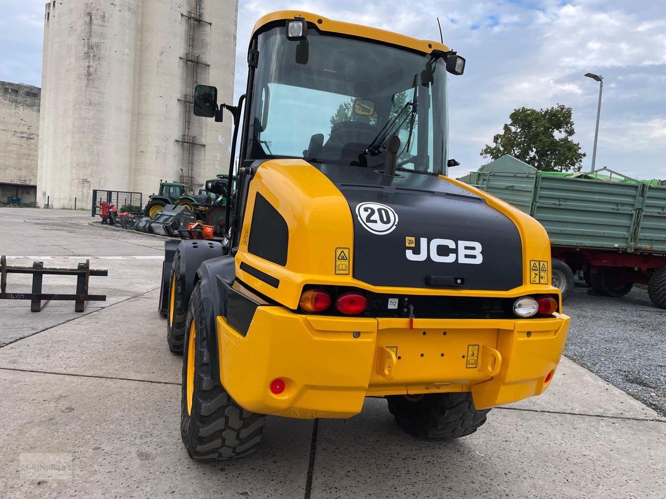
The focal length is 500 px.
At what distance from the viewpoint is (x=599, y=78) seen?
18672 millimetres

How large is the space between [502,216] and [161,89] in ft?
143

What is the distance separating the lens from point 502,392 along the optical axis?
258cm

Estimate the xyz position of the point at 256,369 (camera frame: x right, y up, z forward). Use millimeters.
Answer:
(-345, -542, 2281)

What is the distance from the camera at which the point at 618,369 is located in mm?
5766

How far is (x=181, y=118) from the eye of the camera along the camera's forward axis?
42.8 meters

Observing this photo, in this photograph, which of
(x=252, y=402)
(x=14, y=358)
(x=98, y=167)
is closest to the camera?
(x=252, y=402)

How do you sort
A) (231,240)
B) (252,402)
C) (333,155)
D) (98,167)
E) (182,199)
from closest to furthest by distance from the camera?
(252,402) → (333,155) → (231,240) → (182,199) → (98,167)

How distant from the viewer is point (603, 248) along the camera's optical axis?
10055mm

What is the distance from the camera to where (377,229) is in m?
2.40

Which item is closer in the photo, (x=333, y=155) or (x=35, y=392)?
(x=333, y=155)

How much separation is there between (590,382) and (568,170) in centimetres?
2312

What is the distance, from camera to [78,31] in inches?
1571

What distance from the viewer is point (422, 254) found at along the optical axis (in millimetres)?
2459

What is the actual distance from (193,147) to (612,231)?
128ft

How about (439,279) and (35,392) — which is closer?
(439,279)

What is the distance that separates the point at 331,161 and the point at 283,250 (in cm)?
95

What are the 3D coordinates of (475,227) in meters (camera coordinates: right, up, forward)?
(0.74, 0.11, 2.62)

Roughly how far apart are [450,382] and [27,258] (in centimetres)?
1077

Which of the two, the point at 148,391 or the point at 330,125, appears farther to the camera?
the point at 148,391

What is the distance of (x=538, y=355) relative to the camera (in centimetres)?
262

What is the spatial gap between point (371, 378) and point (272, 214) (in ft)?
3.13

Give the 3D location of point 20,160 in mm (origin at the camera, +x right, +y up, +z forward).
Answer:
(-39831, 11357, 64188)
